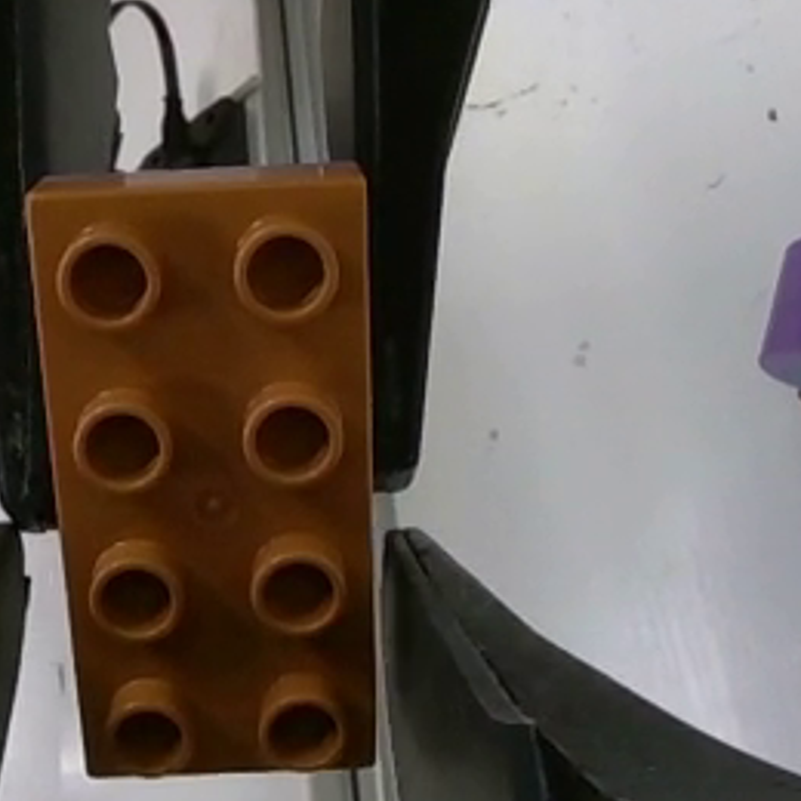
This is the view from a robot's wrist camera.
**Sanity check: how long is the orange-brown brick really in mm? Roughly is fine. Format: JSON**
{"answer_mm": 63}

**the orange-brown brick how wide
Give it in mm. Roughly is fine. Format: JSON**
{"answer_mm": 31}

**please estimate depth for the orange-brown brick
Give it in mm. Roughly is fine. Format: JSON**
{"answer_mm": 120}

